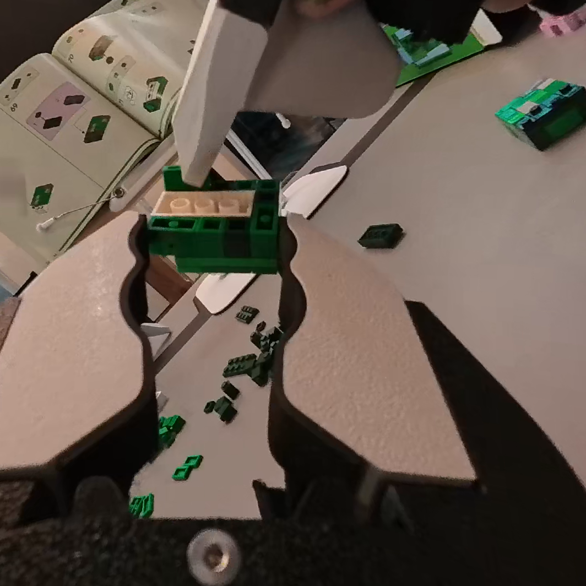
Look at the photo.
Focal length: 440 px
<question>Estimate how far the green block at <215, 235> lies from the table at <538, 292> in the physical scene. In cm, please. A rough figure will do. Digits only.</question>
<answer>14</answer>
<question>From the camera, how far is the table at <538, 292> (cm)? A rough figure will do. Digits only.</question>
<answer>20</answer>
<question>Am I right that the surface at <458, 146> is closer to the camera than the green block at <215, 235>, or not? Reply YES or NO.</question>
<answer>NO</answer>
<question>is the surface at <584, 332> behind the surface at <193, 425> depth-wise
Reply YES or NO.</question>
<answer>NO</answer>
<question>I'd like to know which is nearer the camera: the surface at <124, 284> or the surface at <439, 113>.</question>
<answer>surface at <124, 284></answer>
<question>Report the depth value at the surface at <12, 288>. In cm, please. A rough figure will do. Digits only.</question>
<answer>343</answer>
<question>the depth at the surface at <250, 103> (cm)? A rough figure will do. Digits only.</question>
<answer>12</answer>
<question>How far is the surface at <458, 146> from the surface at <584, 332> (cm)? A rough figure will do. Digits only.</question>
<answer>22</answer>
